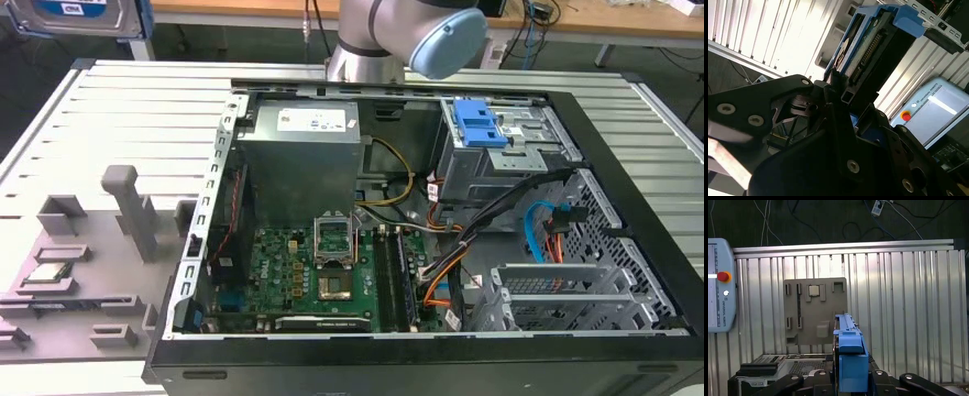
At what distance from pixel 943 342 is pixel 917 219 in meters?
1.241

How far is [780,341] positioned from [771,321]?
0.074m

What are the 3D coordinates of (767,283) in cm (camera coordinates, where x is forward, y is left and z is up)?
(54.1, 23.6, 5.5)

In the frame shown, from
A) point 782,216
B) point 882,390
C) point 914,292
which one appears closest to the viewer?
point 882,390

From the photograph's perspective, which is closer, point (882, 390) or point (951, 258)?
point (882, 390)

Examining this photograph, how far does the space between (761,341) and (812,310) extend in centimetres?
20.2

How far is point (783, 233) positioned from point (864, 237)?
696 mm

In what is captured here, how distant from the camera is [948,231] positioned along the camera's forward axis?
1.403 meters

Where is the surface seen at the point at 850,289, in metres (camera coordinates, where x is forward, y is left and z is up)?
(0.547, -0.044, 0.034)

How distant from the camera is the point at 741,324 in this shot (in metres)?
0.540

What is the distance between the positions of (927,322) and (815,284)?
1.320 feet

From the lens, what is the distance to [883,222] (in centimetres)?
138.5

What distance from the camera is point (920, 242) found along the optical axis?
54.4cm

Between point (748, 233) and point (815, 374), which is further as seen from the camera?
point (748, 233)

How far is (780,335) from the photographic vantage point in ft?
1.783

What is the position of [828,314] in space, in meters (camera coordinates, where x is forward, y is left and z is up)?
(0.536, 0.028, -0.048)

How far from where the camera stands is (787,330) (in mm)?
531

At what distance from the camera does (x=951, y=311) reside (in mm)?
551

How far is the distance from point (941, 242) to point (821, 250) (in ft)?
1.354

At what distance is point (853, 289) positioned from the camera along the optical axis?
21.52 inches

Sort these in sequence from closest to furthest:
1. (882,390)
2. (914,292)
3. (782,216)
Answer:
(882,390) < (914,292) < (782,216)

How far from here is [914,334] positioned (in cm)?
55.0

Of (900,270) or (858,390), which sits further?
(900,270)
